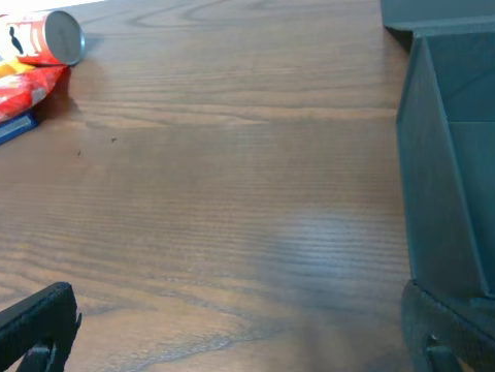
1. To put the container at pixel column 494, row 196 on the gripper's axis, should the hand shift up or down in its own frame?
Down.
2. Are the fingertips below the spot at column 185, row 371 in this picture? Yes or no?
No.
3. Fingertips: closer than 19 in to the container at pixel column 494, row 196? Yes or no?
Yes.
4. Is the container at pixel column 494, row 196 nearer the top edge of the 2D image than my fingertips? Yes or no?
Yes.
